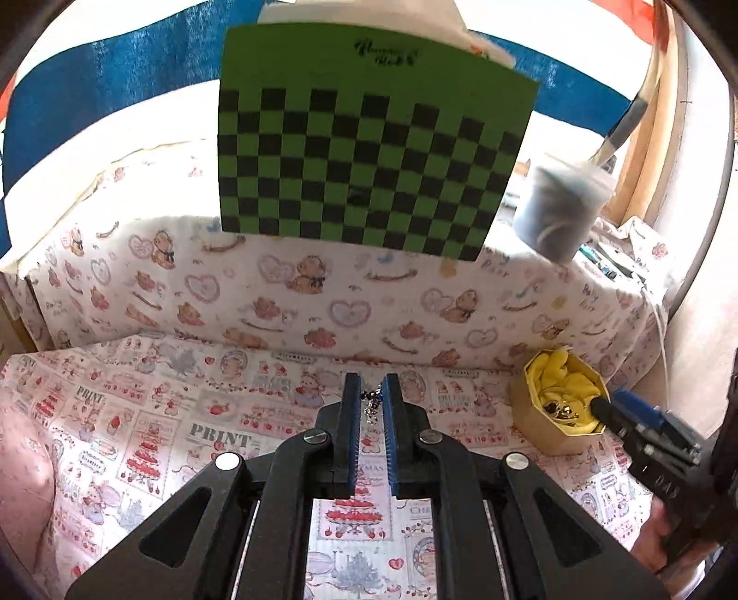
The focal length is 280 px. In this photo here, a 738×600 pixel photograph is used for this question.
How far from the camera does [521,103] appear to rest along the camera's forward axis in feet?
0.357

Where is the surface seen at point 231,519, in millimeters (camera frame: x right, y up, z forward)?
(-32, -50, 48)

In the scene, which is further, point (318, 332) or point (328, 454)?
point (318, 332)

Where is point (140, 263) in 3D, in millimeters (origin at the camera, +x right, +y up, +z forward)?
(-207, 41, 195)

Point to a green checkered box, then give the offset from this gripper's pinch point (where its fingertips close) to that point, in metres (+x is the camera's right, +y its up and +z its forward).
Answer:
(369, 171), offset (0.002, 0.109, 0.011)

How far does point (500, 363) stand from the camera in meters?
0.297

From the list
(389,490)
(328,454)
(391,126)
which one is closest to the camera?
(328,454)

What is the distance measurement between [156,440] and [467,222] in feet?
0.949

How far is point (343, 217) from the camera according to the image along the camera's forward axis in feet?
0.531

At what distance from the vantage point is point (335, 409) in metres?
0.094

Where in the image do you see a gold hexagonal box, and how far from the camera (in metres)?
[549,439], 0.209 metres

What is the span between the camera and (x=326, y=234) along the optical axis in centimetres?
17.0

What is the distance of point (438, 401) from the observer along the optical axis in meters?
0.258

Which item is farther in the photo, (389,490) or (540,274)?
(540,274)

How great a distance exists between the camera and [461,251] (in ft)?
0.588

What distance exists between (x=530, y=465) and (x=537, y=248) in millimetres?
229

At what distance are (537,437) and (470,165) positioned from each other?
0.818 ft

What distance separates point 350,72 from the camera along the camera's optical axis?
0.337 ft

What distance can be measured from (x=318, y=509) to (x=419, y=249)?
0.196 meters

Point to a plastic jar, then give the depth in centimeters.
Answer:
(558,212), 20.1 centimeters
